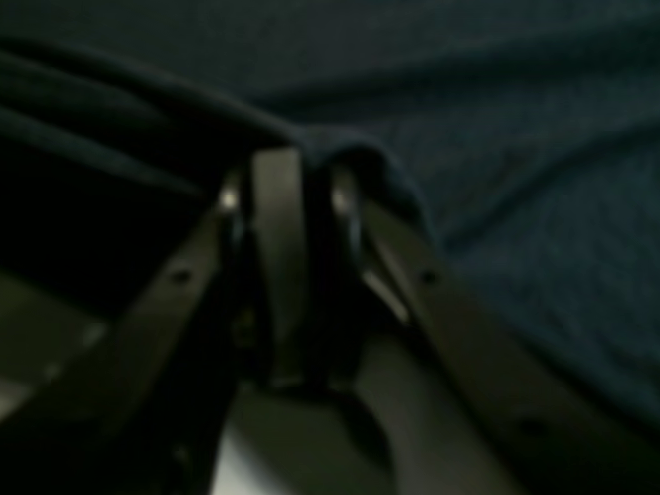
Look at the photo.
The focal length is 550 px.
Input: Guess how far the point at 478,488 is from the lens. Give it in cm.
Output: 6.0
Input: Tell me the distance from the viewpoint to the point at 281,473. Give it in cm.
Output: 15.6
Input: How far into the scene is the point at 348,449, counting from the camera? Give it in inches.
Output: 6.3
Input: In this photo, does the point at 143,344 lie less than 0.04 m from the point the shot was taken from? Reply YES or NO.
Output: NO
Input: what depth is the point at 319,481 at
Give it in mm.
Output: 156
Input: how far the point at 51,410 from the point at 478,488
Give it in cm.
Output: 4.6
